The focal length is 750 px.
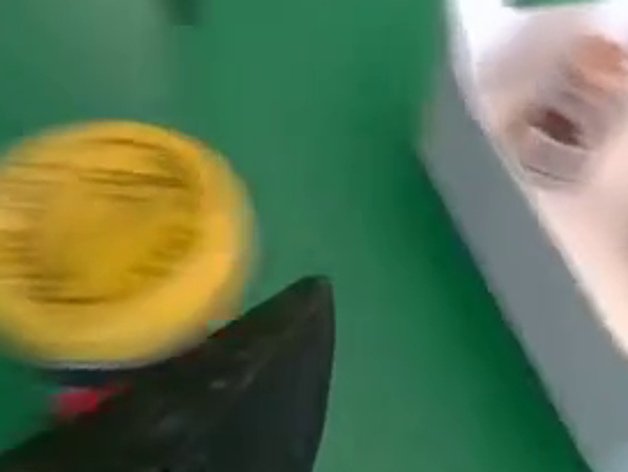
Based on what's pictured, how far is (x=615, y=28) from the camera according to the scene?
0.315 meters

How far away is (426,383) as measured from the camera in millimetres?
255

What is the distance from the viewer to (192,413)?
0.070 meters

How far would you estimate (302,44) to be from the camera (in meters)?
0.335

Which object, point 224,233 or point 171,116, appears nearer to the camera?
point 224,233

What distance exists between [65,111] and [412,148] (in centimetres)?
13.3

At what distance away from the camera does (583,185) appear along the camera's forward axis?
12.07 inches

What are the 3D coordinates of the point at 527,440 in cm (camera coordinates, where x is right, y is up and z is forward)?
(7.2, -6.9, 24.8)

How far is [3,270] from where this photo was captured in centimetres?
15.0

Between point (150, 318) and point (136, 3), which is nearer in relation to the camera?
point (150, 318)

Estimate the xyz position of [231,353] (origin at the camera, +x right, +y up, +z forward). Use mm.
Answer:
(-8, -12, 82)

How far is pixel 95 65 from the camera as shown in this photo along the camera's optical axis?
1.021 feet

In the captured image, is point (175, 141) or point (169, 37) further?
point (169, 37)

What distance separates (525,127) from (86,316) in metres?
0.196

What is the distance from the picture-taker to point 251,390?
3.02 inches

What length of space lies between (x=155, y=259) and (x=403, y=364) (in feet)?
0.425

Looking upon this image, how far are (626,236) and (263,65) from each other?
0.169 metres

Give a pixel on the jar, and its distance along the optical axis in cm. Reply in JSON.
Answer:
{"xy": [100, 238], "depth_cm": 15.4}
